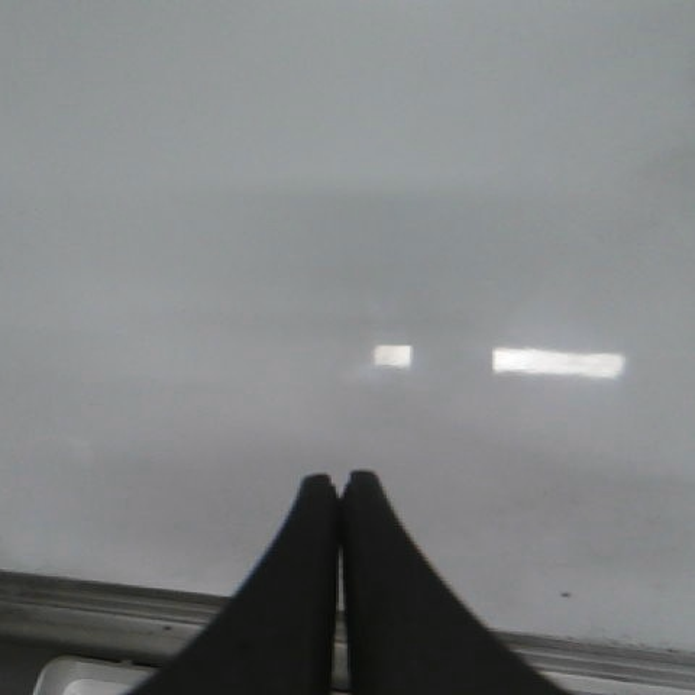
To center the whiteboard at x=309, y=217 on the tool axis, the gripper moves 0.009 metres to the left and 0.028 metres up.
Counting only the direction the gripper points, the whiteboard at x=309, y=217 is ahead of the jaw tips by 0.116 metres.
